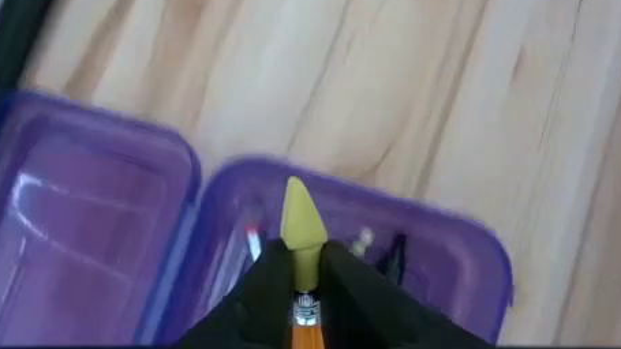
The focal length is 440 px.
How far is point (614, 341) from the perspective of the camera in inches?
8.21

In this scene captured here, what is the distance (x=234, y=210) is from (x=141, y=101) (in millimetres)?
85

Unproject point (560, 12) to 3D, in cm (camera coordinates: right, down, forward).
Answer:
(12.5, -8.2, 23.6)

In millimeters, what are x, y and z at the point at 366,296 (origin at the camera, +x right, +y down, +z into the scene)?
(9, 21, 76)

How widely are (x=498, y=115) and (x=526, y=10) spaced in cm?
5.8

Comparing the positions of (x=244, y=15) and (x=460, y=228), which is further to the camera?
(x=244, y=15)

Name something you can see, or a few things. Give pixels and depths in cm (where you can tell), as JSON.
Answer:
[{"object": "pale eraser", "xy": [303, 225], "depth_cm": 9.9}, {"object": "metal band", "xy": [305, 304]}]

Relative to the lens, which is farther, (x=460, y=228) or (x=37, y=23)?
(x=37, y=23)

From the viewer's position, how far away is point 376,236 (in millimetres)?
211

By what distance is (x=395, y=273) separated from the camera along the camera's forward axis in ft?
0.679

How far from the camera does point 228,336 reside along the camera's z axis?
61 millimetres

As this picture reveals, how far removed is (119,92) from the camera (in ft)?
0.793

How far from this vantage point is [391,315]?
2.75 inches

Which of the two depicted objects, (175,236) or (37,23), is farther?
(37,23)

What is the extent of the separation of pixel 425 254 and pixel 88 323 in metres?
0.173

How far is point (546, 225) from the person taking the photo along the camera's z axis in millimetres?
219

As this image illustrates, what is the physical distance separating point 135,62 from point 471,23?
7.18 inches

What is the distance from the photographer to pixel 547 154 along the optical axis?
0.737 ft
